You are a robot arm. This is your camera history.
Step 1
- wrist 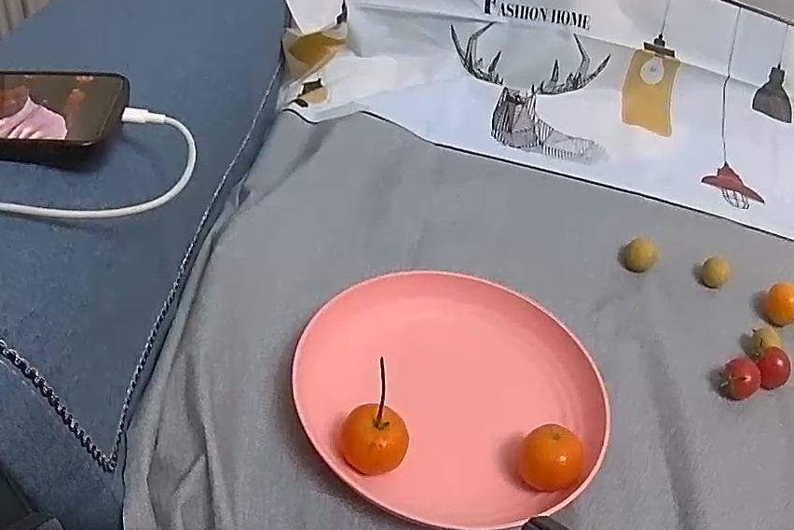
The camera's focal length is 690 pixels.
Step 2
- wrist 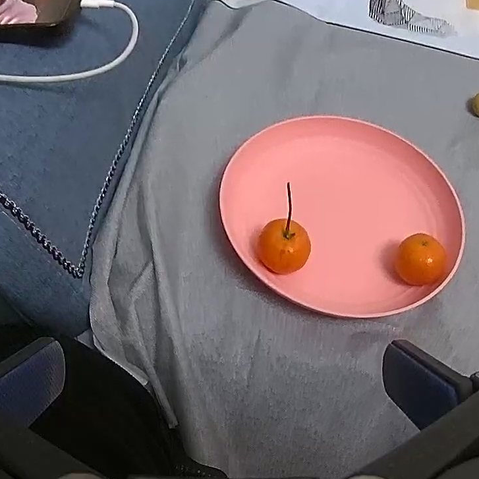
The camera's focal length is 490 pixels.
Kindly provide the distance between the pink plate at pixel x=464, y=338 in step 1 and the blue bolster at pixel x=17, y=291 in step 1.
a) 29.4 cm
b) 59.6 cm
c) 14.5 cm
a)
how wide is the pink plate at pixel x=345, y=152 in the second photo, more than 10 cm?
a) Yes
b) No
a)
